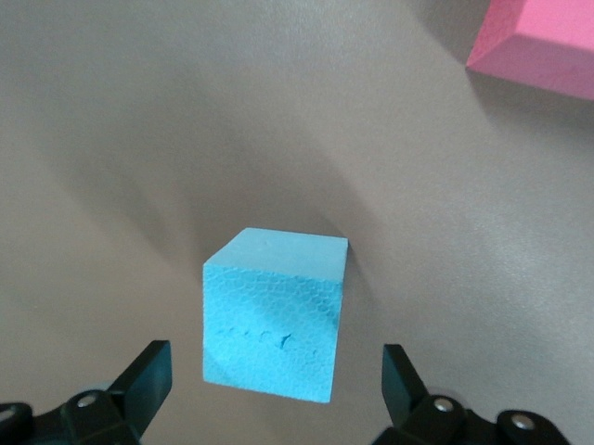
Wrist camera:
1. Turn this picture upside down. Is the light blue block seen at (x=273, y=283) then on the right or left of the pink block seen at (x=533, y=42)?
right
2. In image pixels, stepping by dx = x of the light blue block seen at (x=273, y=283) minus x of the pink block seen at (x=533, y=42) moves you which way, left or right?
left
